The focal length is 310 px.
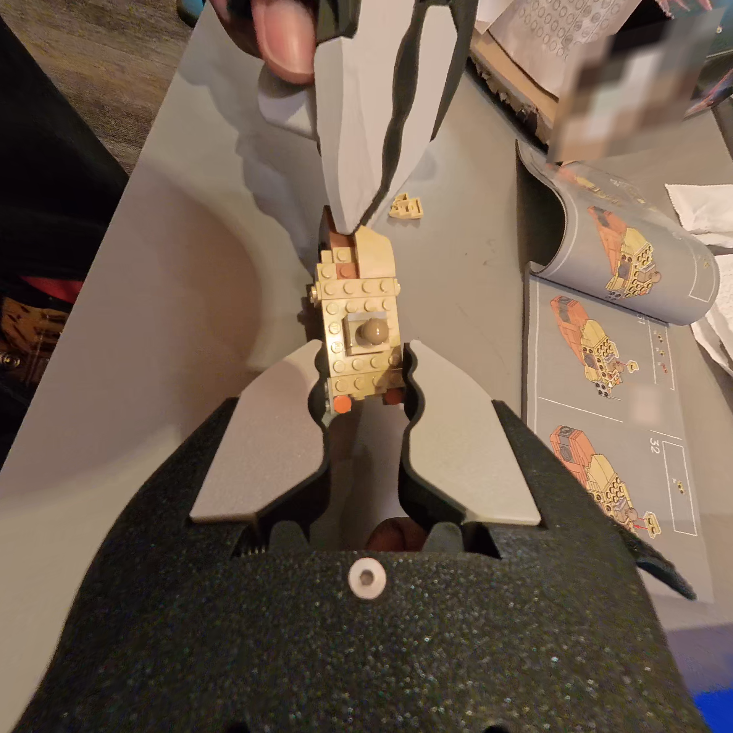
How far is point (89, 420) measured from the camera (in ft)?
0.44

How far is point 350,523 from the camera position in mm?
147

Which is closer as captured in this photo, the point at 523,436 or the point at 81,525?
the point at 523,436

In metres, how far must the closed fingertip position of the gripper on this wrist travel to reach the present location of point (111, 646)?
0.12

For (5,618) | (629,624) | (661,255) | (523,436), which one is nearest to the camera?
(629,624)

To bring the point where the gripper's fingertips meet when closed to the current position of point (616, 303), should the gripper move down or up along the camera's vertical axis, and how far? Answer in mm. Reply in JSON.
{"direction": "up", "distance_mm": 36}

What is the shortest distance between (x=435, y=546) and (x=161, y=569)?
49mm

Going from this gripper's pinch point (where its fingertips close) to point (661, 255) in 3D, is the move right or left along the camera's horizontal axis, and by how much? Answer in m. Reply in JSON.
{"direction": "right", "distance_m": 0.197}

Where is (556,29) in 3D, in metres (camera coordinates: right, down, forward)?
(0.166, -0.294, 0.268)

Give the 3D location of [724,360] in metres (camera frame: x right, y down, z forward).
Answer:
(0.282, -0.004, 0.242)

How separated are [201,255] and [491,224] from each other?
0.20 metres

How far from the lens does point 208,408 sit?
147mm

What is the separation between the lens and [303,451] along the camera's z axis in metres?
0.08

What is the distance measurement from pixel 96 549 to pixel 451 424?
5.76 inches

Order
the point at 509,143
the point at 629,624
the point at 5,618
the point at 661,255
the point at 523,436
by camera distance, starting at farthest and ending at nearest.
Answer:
1. the point at 509,143
2. the point at 661,255
3. the point at 5,618
4. the point at 523,436
5. the point at 629,624

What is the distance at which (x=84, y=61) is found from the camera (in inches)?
45.03

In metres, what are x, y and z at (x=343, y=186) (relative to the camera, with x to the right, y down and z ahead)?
(-0.009, -0.068, 0.116)

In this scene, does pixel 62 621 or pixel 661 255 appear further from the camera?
pixel 661 255

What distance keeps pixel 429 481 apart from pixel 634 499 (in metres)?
0.20

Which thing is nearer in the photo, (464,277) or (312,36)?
(312,36)

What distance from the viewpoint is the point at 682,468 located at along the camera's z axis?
203mm

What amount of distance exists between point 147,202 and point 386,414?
176 millimetres

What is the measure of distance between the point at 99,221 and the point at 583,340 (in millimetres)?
309

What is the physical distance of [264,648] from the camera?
0.04 m

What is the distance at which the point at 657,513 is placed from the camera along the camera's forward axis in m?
0.19

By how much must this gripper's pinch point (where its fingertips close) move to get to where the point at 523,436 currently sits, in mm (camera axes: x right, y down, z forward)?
(42, 28, -62)

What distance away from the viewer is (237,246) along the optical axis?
0.576ft
